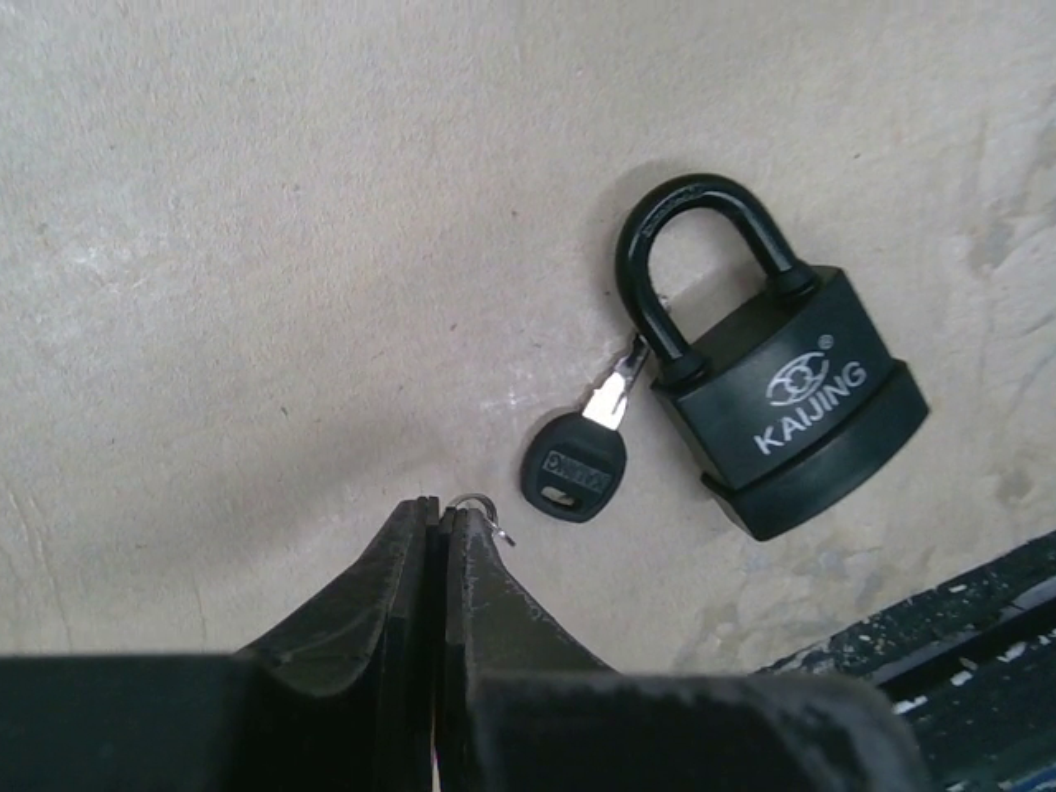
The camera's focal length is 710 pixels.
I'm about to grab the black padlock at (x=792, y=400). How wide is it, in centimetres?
5.2 cm

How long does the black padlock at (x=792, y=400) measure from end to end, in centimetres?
8.9 cm

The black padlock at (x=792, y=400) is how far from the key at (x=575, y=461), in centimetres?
5.5 cm

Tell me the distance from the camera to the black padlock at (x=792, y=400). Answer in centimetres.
16.8 cm

